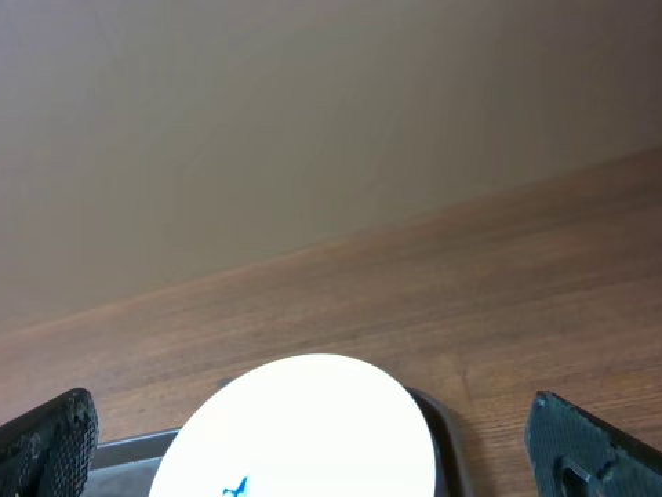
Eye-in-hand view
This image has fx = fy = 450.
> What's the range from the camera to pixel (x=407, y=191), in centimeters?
60.7
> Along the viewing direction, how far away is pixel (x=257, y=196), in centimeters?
60.5
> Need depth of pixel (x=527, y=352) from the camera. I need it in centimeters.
34.6
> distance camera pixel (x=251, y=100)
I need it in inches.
21.5
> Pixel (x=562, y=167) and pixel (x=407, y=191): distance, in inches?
8.0
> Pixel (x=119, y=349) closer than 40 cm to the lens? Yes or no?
no
